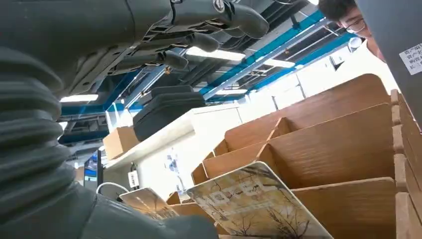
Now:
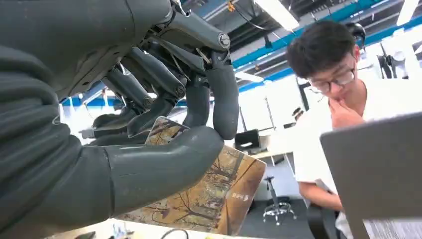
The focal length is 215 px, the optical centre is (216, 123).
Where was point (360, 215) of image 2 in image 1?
[395, 49]
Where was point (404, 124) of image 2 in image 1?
out of view
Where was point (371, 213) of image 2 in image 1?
[405, 42]
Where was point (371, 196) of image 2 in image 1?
[404, 27]
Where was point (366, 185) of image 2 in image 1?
[397, 18]
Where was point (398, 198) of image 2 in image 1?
out of view
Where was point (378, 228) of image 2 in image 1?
[413, 54]
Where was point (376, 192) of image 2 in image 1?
[407, 21]
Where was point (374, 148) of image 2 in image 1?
out of view
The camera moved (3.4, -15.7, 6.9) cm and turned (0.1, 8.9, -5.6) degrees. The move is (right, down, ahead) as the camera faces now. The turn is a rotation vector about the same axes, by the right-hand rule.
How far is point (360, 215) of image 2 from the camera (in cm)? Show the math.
Match in image 1: (395, 49)
Lens distortion: small
Without the rotation = (395, 49) rotated by (-0.1, -8.9, 5.6) degrees = (350, 72)
Disparity in y = 72 - 215 = -143 px
Pixels from centre = 72 - 123 = -51 px
Depth = (focal length × move down - pixels from centre × move ahead) / disparity = (215 × (-15.7) - (-51) × 6.9) / (-143) = (-3375.5 - (-351.9)) / (-143) = -3023.6 / (-143) = 21.1 cm
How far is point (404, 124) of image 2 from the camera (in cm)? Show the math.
Match in image 1: out of view, so can't triangulate
Depth ≈ 17.7 cm
